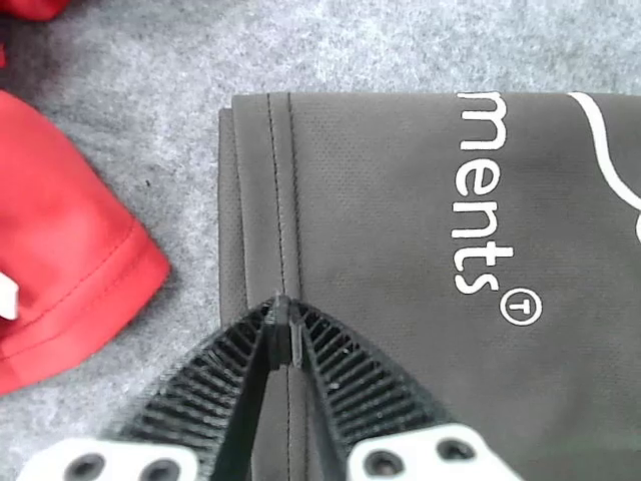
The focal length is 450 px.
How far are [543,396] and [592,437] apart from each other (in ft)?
0.07

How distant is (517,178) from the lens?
0.491 ft

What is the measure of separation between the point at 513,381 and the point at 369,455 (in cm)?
9.2

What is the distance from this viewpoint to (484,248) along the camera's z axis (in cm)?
14.8

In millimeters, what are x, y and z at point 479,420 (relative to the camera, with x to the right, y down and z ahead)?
(51, 57, 145)

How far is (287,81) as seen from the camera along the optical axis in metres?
0.16

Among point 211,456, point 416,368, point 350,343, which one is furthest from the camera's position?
point 416,368

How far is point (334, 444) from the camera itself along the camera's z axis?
80mm

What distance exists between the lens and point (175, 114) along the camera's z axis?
6.26 inches

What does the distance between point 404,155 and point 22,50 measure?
137 millimetres

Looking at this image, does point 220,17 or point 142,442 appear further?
point 220,17

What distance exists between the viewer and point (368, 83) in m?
0.16

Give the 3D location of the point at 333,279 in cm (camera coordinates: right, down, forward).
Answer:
(0.4, 1.1, 14.1)

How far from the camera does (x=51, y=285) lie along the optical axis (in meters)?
0.13

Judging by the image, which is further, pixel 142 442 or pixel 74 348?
pixel 74 348

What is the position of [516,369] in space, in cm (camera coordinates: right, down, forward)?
(6.4, 4.1, 14.7)

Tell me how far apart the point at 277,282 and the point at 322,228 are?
0.071ft

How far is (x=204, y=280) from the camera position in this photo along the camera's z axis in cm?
15.6

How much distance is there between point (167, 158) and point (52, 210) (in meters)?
0.04

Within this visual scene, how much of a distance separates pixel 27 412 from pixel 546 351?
0.17 meters

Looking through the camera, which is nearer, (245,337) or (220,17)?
(245,337)

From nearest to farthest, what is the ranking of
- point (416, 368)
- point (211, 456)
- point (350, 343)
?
point (211, 456) < point (350, 343) < point (416, 368)

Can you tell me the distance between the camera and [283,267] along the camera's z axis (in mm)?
140
